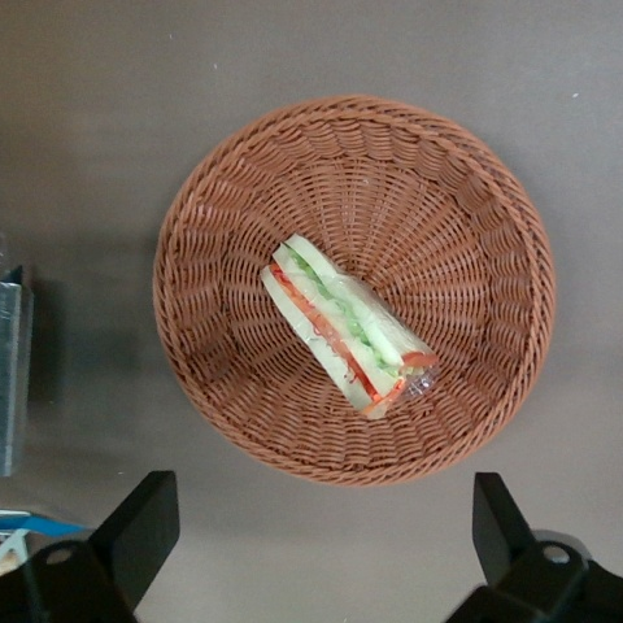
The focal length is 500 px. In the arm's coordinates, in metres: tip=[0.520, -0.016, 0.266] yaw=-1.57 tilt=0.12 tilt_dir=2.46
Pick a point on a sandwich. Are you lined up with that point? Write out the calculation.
Sandwich: at (347, 326)
Where the gripper would land: (365, 336)
Error right in the image ~ -0.012 m
Error up in the image ~ 0.004 m
Image right, in the arm's axes = (cos(yaw), sin(yaw)) = (cos(-1.57), sin(-1.57)) = (0.001, -1.000)
Image up, in the arm's axes = (-sin(yaw), cos(yaw)) = (1.000, 0.001)
Move = error right * image right + error up * image up = -0.012 * (0.001, -1.000) + 0.004 * (1.000, 0.001) = (0.004, 0.012) m
Goal = tip + move = (0.520, -0.016) + (0.004, 0.012) = (0.524, -0.004) m
Distance to move = sqrt(0.004**2 + 0.012**2) = 0.013 m
Lined up (within 0.02 m)? 0.013 < 0.02, so yes
